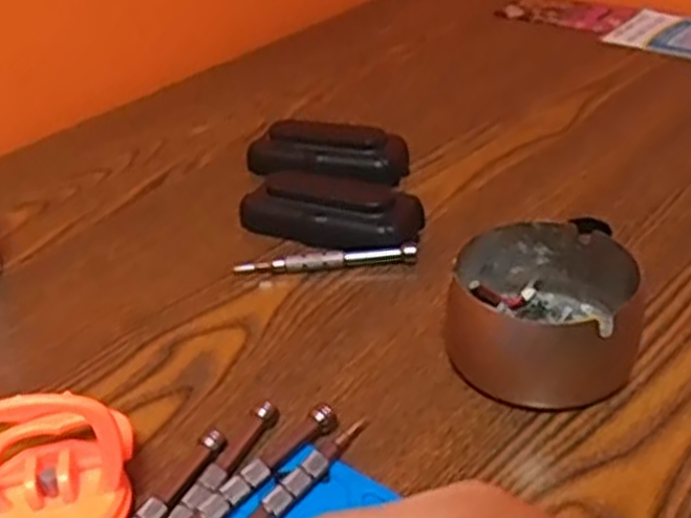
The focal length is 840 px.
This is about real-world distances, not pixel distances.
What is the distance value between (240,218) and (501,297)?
17.9 centimetres

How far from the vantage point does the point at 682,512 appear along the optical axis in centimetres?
32.6

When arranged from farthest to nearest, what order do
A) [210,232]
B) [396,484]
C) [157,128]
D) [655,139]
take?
[157,128] > [655,139] > [210,232] > [396,484]

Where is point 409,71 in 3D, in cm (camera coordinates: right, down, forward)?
(5.8, -16.9, 75.9)

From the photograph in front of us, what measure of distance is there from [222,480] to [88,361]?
0.410 feet

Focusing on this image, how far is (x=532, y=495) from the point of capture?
0.340m

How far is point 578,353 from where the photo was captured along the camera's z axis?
354mm

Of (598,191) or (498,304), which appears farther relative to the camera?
(598,191)

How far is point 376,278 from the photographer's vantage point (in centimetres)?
48.2

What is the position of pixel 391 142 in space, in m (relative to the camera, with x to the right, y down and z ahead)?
(0.031, -0.079, 0.570)

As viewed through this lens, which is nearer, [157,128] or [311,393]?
[311,393]

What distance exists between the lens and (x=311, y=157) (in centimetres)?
57.0

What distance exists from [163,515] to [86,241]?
24.7cm

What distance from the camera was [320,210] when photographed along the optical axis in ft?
1.654

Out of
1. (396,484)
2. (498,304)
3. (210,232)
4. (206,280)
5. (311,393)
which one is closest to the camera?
(396,484)

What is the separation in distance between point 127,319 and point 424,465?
0.191 meters

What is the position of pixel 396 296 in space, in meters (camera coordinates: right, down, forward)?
(0.028, 0.020, 0.458)

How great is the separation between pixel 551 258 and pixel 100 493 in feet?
0.800

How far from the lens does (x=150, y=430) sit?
0.383 m

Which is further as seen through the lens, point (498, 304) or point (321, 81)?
point (321, 81)

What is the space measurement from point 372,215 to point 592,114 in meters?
0.224

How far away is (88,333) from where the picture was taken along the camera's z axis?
45.0 cm

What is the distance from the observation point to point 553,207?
1.731ft
